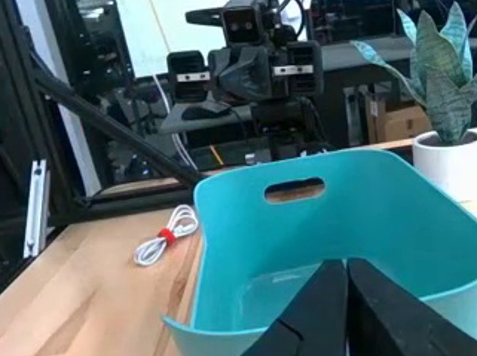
The horizontal offset in the image from the tool tip to the teal plastic bin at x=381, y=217 is 2.4 inches to the right.
The forward distance from the fingertips along the tool axis to the teal plastic bin is 12.2 inches.
